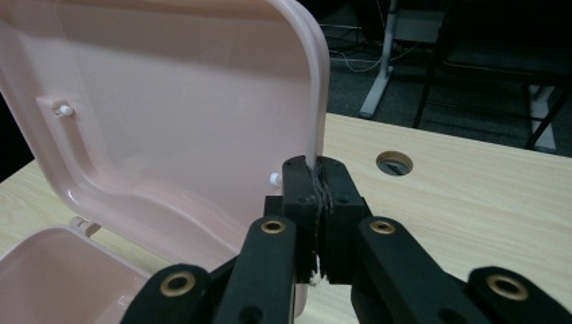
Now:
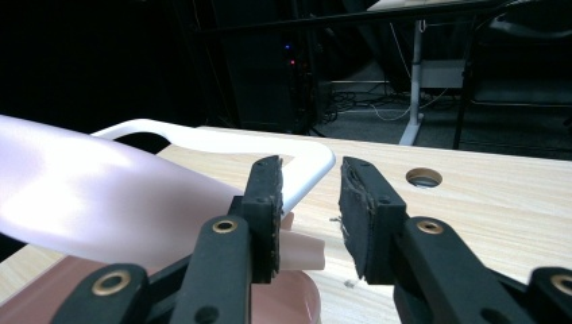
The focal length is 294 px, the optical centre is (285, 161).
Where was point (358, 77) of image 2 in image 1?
[330, 21]
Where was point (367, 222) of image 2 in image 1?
on the gripper
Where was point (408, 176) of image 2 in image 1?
[378, 159]
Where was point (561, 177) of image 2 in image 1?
[527, 170]
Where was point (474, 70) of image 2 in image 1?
[450, 28]
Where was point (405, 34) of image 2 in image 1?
out of view
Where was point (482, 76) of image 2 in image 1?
[457, 35]
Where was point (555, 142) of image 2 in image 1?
[510, 104]
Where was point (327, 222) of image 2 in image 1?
hidden
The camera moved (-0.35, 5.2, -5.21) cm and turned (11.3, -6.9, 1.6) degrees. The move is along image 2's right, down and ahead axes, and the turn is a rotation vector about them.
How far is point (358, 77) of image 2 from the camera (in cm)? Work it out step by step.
In image 1: (330, 21)
Lens distortion: small
Without the rotation = (330, 21) rotated by (-11.3, 6.9, -1.6) degrees = (360, 83)
Shift in y = 83 - 77 = 6 px, too small to triangulate
Estimated depth ≈ 215.7 cm
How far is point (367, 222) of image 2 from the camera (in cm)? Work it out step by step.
In image 1: it moves with the camera, so can't triangulate
Estimated depth ≈ 8.0 cm
